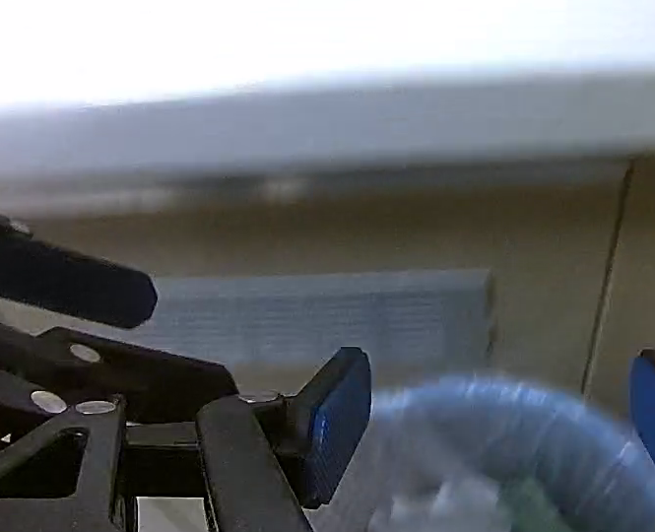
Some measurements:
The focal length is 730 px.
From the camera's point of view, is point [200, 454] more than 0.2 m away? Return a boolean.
False
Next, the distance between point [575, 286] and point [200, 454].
0.295 m.
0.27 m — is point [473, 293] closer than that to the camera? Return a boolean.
False
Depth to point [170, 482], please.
0.087 m.
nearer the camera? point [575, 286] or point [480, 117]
Point [480, 117].
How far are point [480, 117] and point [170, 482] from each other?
0.190 m.
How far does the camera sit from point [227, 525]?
0.071 m.
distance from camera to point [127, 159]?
0.277 m.
